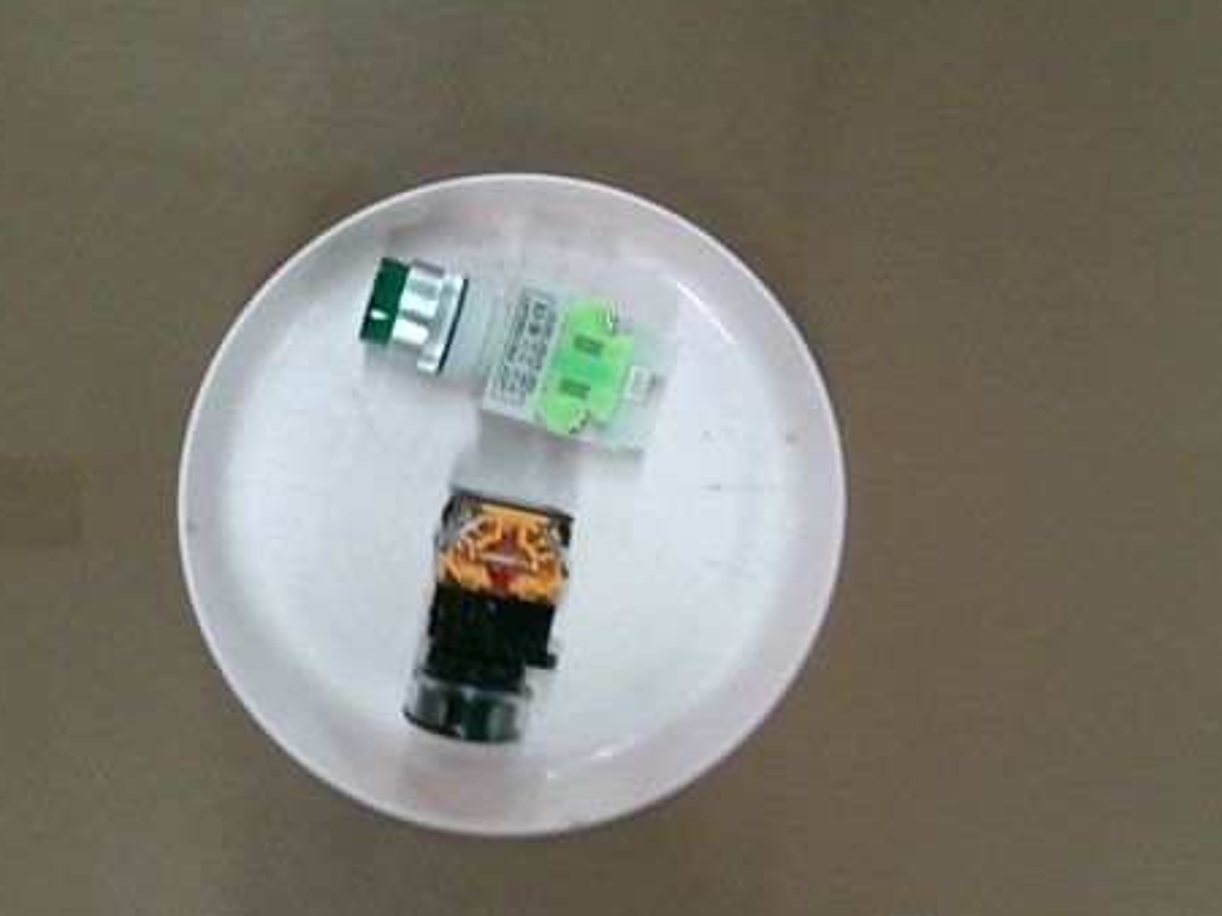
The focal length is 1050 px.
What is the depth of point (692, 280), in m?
0.30
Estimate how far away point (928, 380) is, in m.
0.33
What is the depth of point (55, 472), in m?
0.28
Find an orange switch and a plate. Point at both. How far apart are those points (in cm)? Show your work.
Orange switch: pixel (494, 613), depth ~ 28.6 cm
Plate: pixel (307, 567), depth ~ 29.6 cm
Gap across the image ~ 5.5 cm
Depth gap = 29.6 - 28.6 = 1.0 cm
Distance = sqrt(gap across the image**2 + depth gap**2) = sqrt(5.5**2 + 1.0**2) = 5.6 cm
